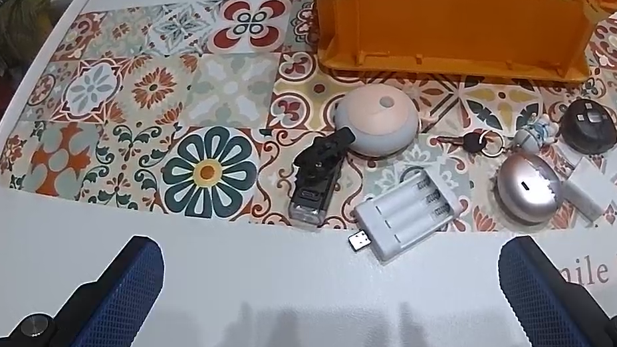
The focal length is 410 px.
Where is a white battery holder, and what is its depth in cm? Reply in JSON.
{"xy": [419, 207], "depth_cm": 31.4}
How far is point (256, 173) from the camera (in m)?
0.349
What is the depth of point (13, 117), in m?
0.404
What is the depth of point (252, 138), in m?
0.370
